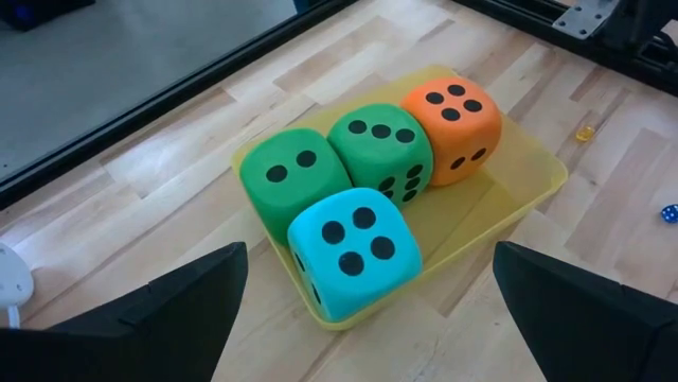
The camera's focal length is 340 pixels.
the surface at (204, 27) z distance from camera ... 212.6cm
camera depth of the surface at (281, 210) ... 26.6cm
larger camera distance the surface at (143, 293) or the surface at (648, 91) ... The surface at (648, 91)
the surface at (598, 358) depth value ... 7.0cm
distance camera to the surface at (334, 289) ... 22.4cm
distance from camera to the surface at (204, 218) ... 35.3cm
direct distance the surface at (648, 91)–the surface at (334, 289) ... 49.8cm
